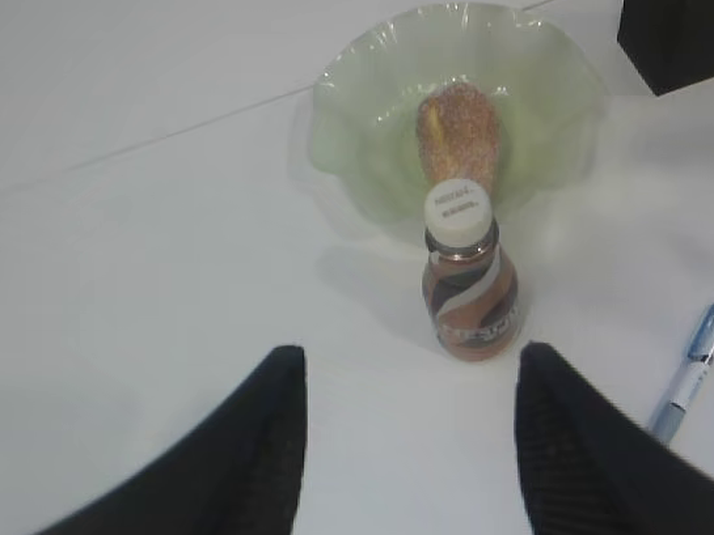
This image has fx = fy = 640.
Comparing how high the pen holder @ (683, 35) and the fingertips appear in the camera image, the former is higher.
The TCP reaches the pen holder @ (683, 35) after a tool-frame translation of 200 millimeters to the right, 30 millimeters up and 383 millimeters forward.
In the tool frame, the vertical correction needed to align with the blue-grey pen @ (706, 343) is 146 millimeters down.
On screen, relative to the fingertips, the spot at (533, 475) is lower.
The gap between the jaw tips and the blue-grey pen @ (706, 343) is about 348 millimeters.
